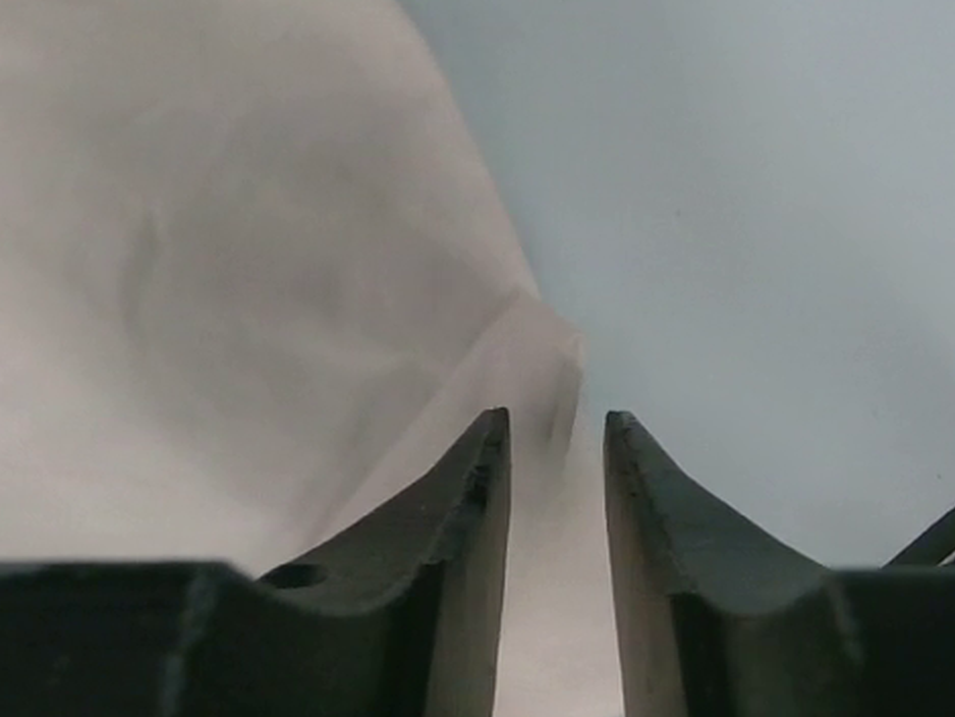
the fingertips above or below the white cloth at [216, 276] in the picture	Below.
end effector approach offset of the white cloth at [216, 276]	2.8 centimeters.
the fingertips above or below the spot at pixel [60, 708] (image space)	Above.
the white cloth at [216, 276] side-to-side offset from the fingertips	6.7 centimeters to the left.
